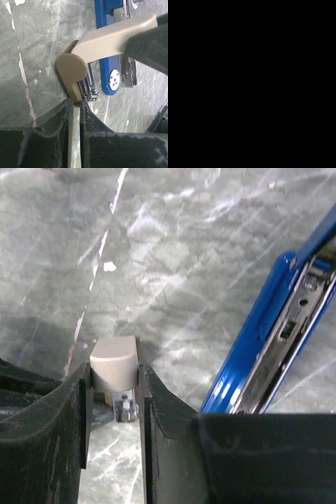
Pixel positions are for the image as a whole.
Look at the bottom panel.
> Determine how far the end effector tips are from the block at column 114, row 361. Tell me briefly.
21 millimeters in a straight line.
